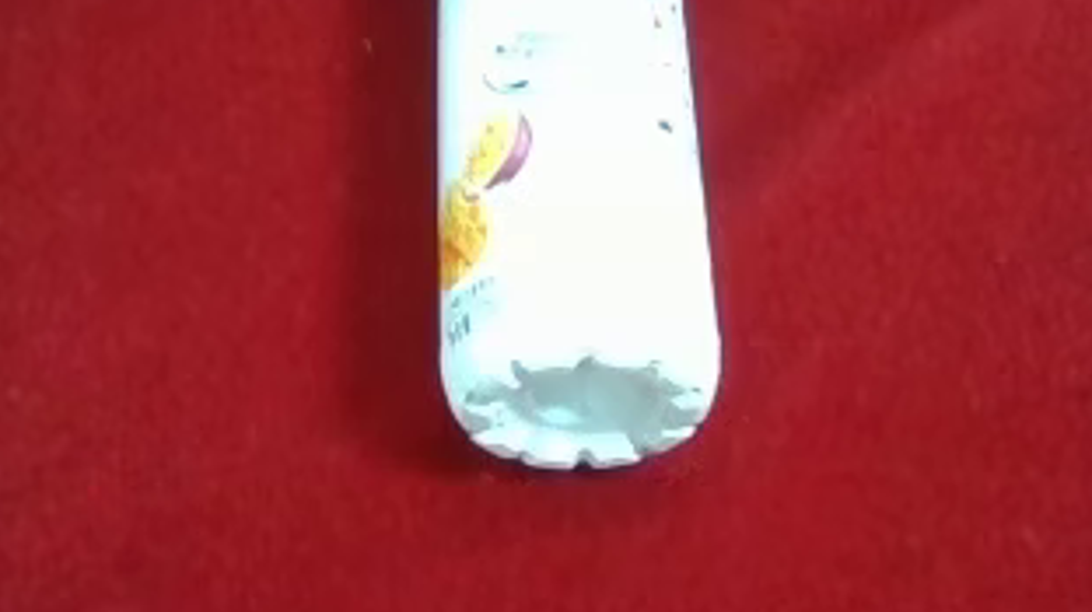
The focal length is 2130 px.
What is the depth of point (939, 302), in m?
0.414
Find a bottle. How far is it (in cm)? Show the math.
Location: (579, 267)
Edges: (438, 55), (683, 49)
Size in pixels = sqrt((683 - 438)**2 + (55 - 49)**2) = 245 px
True size ~ 4.6 cm
Depth = focal length * true size / size in pixels = 2130 * 4.6 / 245 = 40.0 cm
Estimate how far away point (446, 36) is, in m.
0.413
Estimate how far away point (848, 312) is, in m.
0.413
